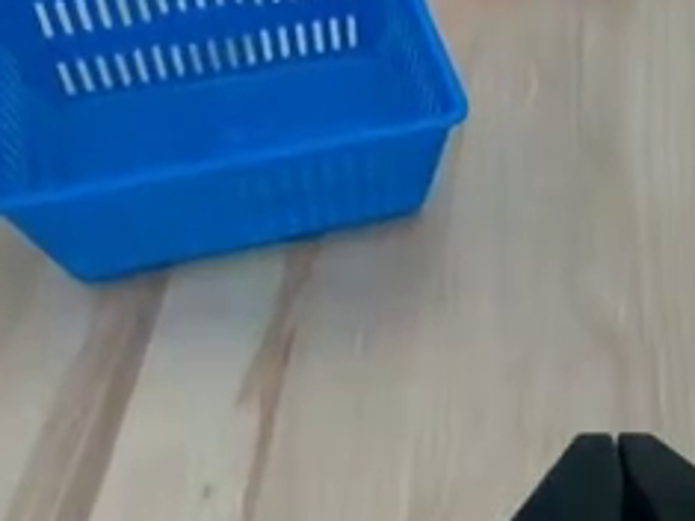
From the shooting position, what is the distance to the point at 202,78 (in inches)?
15.78

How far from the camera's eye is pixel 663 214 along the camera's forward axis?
0.35 m

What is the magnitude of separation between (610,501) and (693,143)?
0.32 meters

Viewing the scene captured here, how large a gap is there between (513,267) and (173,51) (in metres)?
0.16

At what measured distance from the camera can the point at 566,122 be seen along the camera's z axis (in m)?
0.38

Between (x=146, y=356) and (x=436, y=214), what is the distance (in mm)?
113

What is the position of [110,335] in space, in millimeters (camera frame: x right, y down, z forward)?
(-76, 25, 335)

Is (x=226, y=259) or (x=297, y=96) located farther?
(x=297, y=96)

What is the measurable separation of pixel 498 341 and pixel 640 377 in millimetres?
49

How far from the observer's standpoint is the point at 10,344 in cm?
33.6

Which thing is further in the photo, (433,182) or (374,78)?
(374,78)

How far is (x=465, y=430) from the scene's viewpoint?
11.90 inches

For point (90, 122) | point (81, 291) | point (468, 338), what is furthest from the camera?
point (90, 122)

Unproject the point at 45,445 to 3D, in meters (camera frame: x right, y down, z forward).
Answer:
(-0.090, 0.057, 0.312)

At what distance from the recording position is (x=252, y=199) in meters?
0.32

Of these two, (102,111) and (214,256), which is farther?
(102,111)

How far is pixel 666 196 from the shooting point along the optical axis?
13.95 inches

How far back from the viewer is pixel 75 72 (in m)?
0.39

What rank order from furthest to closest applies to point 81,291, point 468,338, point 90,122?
point 90,122
point 81,291
point 468,338

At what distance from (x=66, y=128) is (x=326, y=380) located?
15.1 centimetres

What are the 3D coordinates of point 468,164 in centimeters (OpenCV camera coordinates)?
(4.7, -3.7, 37.1)

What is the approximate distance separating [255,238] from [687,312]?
5.99 inches

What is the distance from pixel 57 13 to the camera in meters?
0.38
